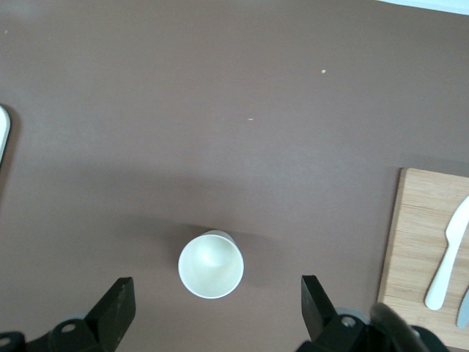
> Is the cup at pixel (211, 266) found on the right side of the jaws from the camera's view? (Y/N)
N
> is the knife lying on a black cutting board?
no, the board is light wood
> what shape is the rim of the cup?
the rim of the cup is round.
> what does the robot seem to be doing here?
maybe reaching for the cup
